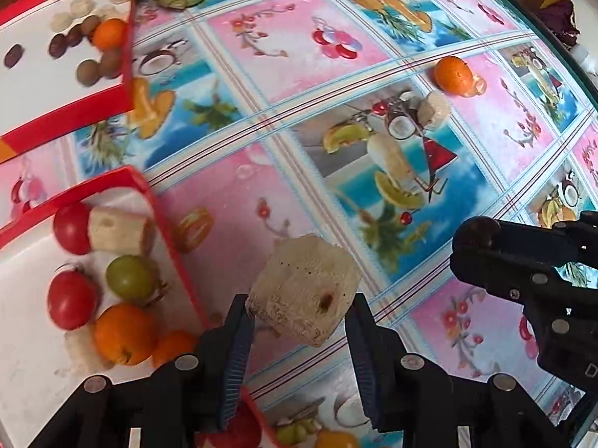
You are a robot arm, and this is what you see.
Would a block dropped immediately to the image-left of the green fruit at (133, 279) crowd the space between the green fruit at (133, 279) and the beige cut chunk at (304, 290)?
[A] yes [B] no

[B] no

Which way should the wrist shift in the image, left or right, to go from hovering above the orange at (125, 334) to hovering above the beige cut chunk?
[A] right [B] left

[A] right

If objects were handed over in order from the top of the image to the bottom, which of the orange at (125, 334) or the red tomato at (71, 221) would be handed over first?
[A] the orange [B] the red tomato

[B] the red tomato

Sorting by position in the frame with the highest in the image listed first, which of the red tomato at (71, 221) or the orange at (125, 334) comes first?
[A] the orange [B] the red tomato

[B] the red tomato

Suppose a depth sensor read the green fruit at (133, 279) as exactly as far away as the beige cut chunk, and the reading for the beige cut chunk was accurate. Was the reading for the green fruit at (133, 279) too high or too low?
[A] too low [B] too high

[A] too low

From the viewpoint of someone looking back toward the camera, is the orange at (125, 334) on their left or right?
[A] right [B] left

[A] right

